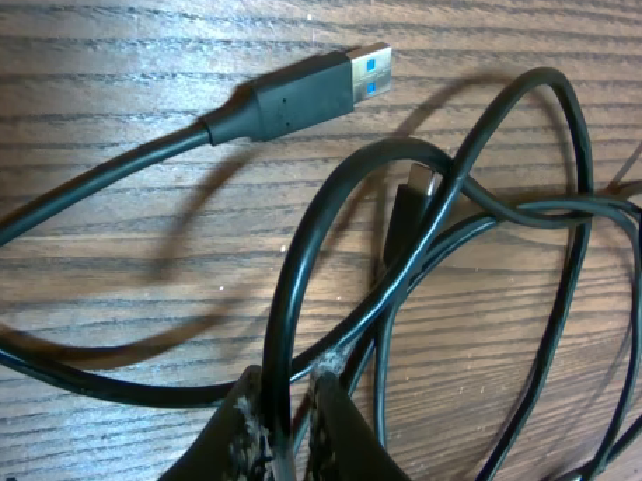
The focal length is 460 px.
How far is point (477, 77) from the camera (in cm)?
13.9
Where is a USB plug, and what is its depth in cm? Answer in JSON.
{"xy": [304, 94], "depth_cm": 10.5}
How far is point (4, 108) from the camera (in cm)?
8.7
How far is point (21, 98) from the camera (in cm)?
8.8
